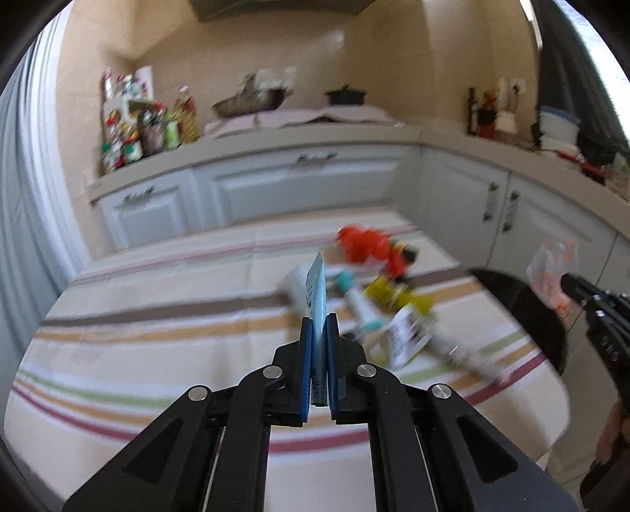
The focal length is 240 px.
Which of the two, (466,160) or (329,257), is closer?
(329,257)

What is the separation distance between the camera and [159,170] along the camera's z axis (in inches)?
23.06

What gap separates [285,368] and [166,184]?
769 millimetres

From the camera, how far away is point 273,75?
88.7 centimetres

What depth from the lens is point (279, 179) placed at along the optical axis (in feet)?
2.392

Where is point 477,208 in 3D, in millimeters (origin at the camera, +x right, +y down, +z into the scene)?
(483, -169, 604)

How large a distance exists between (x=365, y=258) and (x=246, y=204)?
553mm

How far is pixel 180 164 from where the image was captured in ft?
1.971

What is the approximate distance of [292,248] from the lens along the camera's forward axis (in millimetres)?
385

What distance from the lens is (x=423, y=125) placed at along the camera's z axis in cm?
86.4

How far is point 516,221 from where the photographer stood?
1.548 feet

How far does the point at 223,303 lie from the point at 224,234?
20.9 cm

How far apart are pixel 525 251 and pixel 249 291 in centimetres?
65.3

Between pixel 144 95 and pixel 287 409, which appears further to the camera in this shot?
pixel 144 95

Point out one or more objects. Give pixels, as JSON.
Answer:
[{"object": "flat blue packet", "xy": [316, 292]}]

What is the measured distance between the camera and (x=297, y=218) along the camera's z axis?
0.491 meters

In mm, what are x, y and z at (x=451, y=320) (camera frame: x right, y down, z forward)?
(147, 61, 234)

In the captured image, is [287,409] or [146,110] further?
[146,110]
